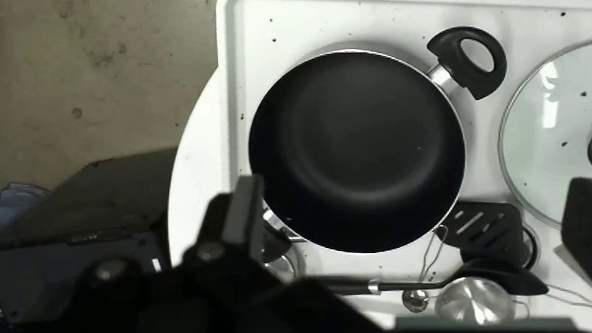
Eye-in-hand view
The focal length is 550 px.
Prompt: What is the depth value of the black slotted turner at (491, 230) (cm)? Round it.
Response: 70 cm

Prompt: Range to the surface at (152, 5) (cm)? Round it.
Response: 157 cm

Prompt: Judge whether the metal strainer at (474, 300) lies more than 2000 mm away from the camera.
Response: No

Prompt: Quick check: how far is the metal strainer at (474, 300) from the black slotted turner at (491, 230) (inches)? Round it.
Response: 4 in

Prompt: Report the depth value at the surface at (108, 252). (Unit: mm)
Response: 1232 mm

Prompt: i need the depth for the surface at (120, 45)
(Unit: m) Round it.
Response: 1.64 m

